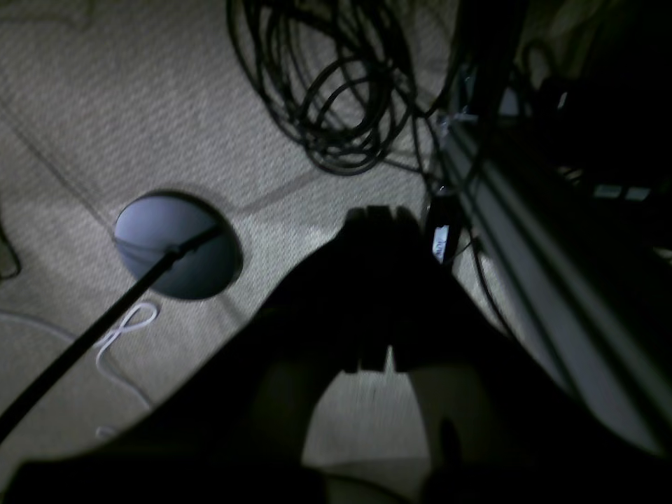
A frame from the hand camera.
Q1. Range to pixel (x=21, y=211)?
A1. Approximately 81.3 cm

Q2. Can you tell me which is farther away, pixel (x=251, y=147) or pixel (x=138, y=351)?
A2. Pixel (x=138, y=351)

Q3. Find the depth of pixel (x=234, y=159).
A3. Approximately 68.1 cm

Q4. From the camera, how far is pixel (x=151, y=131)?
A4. Approximately 68.5 cm

